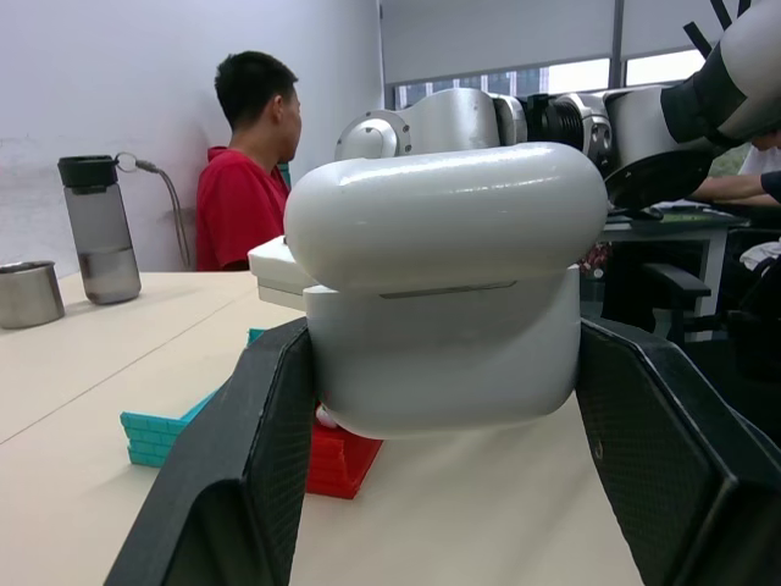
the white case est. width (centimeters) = 5
